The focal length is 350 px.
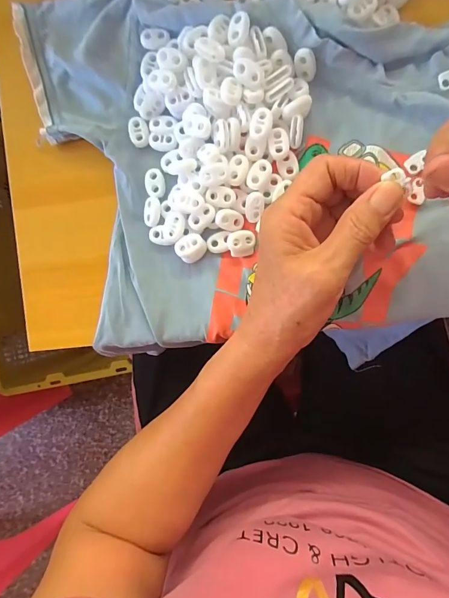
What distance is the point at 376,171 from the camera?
19.3cm

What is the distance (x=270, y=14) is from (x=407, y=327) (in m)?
0.300

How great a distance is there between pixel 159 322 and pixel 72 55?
0.220 metres

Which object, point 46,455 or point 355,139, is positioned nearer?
point 355,139

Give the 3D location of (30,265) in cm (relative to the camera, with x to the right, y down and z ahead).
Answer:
(-16.8, -2.9, 30.9)

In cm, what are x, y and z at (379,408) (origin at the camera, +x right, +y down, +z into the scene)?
(16.9, 12.0, 37.2)

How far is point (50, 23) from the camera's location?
0.287 meters

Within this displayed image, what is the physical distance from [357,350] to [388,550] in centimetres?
19.4

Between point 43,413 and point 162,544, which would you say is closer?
point 162,544

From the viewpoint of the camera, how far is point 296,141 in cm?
25.5

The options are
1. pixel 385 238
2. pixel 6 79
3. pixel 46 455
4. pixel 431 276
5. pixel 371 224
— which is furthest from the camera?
pixel 46 455

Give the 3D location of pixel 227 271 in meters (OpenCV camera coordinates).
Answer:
(0.003, -0.021, 0.271)

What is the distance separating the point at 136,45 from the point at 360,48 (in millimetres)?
168

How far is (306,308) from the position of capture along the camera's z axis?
19.7cm

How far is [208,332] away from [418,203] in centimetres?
18.3

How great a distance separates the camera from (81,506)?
0.279 m

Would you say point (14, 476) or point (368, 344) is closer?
point (368, 344)

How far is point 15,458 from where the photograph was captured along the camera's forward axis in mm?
883

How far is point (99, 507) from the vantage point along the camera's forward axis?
0.271m

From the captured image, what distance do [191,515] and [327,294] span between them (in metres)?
0.219

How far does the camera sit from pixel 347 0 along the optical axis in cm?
23.6

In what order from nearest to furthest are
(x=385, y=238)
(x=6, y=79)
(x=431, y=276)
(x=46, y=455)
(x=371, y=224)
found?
(x=371, y=224), (x=385, y=238), (x=431, y=276), (x=6, y=79), (x=46, y=455)

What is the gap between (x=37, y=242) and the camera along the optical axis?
31.6 centimetres
